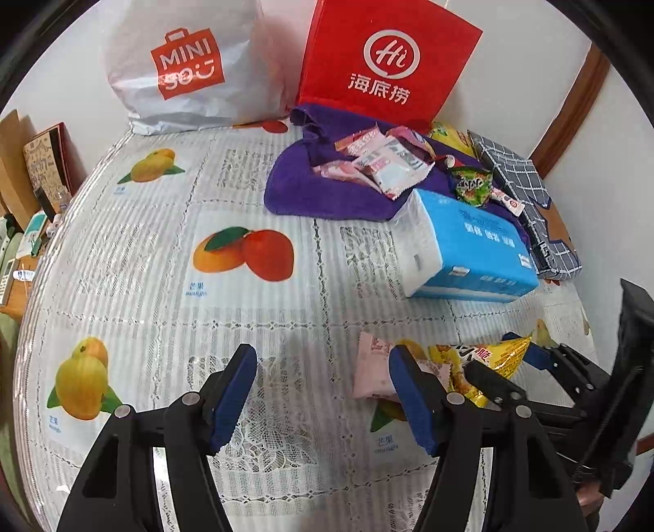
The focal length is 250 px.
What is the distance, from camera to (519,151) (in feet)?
1.579

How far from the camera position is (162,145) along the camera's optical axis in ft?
0.806

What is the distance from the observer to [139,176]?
0.694 feet

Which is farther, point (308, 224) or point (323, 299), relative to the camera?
point (308, 224)

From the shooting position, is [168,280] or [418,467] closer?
[418,467]

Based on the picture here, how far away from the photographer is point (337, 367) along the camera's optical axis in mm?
167

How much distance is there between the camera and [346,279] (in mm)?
206

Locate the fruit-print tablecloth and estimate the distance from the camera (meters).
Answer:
(143, 287), 0.159 meters

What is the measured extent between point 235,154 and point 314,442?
0.298 m

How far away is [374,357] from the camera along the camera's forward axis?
0.163 metres

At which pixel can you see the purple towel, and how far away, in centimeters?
(327, 197), 21.5 centimeters

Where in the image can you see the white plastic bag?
(184, 66)

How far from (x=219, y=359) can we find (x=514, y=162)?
2.209 feet

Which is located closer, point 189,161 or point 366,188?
point 366,188

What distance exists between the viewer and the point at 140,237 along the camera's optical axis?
0.584ft

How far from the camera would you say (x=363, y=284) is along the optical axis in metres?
0.207

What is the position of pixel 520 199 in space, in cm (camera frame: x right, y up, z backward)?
(33.7, 14.5, -31.0)

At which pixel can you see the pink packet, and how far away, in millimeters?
(374, 368), 156 millimeters

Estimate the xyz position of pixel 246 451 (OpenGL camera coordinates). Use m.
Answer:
(-0.047, -0.101, -0.123)

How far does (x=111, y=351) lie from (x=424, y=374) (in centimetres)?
19.6

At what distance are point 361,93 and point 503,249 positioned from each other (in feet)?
0.976

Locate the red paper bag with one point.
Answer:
(388, 61)
